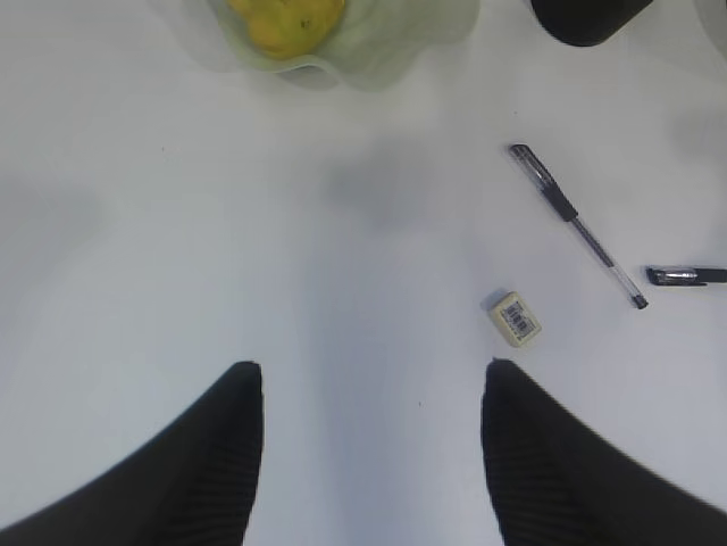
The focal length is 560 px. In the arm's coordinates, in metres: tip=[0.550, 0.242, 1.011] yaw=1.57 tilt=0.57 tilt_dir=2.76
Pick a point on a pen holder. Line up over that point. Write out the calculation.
Pen holder: at (582, 23)
Where the gripper would land: (280, 363)
Offset right in the picture ~ 0.208 m
Offset up in the picture ~ 0.244 m
Picture right, in the arm's axes = (cos(yaw), sin(yaw)) = (cos(1.57), sin(1.57)) = (0.001, 1.000)
Picture up, in the arm's axes = (-sin(yaw), cos(yaw)) = (-1.000, 0.001)
Move = offset right * picture right + offset up * picture up = 0.208 * (0.001, 1.000) + 0.244 * (-1.000, 0.001) = (-0.244, 0.208) m
New position = tip + move = (0.550, 0.242) + (-0.244, 0.208) = (0.306, 0.450) m
Length of the move = sqrt((-0.244)**2 + 0.208**2) = 0.321 m
Lined up before the move (within 0.02 m)? 0.321 >= 0.02, so no
